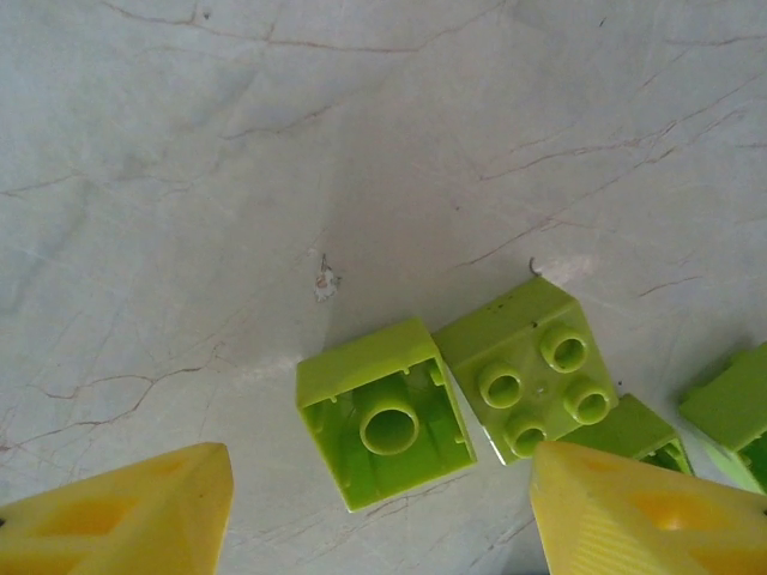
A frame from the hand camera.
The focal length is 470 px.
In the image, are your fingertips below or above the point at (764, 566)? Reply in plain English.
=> In the image, the fingertips are above the point at (764, 566).
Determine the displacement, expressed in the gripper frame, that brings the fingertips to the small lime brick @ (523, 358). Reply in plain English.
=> 3.1 cm to the right, 1.3 cm up and 1.8 cm forward from the fingertips.
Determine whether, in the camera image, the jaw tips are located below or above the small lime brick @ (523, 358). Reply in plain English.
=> The jaw tips appear below the small lime brick @ (523, 358) in the camera image.
